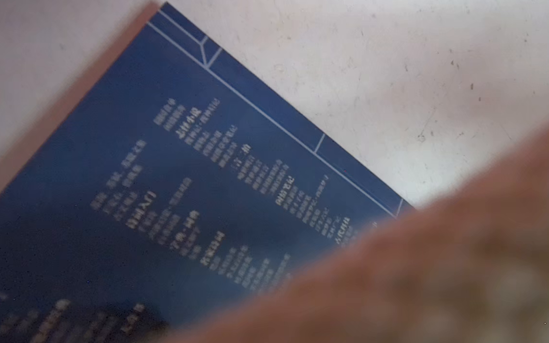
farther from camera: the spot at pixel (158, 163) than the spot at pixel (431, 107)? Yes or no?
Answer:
No
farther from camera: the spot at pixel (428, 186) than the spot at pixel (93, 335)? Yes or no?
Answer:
Yes
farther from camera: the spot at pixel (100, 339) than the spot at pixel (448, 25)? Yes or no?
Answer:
No
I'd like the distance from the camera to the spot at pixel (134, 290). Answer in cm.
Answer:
10.8
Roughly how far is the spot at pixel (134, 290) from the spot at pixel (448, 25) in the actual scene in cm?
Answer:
19.3
